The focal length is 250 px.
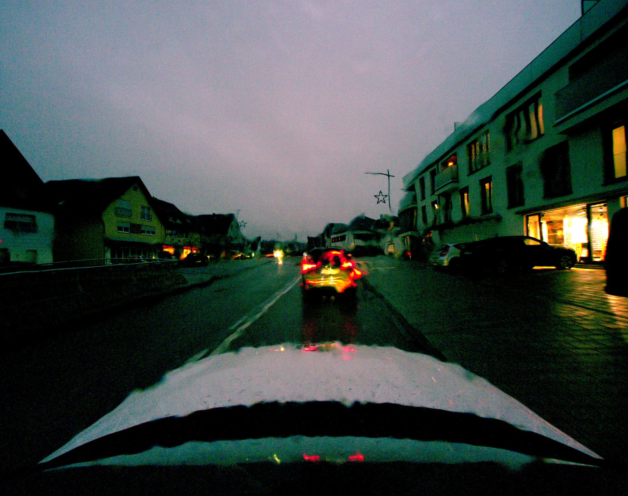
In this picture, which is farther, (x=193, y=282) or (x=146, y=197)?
(x=146, y=197)

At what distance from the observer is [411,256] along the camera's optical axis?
3155 centimetres

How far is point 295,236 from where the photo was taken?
25.9 meters

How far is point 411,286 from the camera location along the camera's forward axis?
9.51 metres

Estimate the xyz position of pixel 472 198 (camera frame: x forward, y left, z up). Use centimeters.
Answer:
(1864, -1169, 358)

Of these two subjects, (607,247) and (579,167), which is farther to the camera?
(579,167)

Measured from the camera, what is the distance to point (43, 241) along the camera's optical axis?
24.7m

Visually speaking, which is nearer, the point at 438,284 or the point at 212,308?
the point at 212,308

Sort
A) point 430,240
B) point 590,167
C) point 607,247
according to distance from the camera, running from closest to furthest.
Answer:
point 607,247, point 590,167, point 430,240

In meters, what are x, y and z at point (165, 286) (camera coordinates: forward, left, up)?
(9.86, 5.89, -1.49)

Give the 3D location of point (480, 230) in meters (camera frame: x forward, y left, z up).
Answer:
(17.91, -11.78, 1.21)

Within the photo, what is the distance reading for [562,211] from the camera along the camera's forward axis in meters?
11.9

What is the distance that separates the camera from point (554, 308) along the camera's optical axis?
530 cm

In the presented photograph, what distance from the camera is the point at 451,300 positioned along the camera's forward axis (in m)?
6.71

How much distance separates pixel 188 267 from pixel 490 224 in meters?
24.9

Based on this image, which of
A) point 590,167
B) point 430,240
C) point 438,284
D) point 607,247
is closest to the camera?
point 607,247

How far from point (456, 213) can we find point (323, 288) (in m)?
17.9

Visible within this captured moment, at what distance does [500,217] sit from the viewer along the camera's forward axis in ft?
51.8

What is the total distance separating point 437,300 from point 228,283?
890 cm

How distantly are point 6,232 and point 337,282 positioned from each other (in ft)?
102

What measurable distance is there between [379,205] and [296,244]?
9017 mm

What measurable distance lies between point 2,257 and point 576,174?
40255 millimetres

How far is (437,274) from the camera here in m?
12.0
